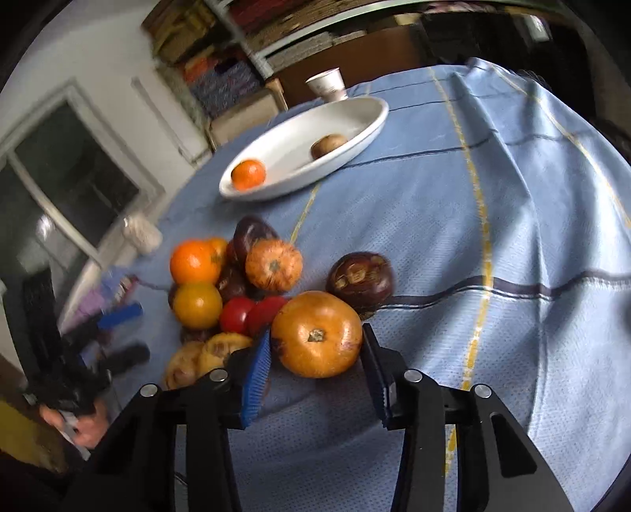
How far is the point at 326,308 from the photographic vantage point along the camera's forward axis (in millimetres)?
112

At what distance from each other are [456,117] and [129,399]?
0.505 meters

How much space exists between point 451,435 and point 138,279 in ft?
1.718

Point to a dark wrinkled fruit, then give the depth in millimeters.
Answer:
[361,282], 131 millimeters

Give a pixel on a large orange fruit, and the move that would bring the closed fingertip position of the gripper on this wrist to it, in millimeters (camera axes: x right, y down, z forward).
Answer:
(318, 335), offset (-1, -7, -23)

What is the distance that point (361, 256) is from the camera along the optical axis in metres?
0.141

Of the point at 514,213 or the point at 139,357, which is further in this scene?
the point at 139,357

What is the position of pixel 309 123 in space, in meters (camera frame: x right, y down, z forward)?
(-0.013, -0.254, 0.372)

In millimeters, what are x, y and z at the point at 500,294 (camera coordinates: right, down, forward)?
(94, 14, 98)

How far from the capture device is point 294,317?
4.37 inches

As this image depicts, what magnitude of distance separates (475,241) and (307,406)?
13.9 centimetres

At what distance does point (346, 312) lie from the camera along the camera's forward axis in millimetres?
113

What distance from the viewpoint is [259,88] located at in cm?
121.8

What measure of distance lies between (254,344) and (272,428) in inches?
2.26

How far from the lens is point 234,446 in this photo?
0.362ft

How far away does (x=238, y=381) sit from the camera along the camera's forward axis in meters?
0.077

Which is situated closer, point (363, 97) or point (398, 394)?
point (398, 394)

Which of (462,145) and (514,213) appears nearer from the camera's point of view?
(514,213)

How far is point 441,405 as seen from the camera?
0.197 ft
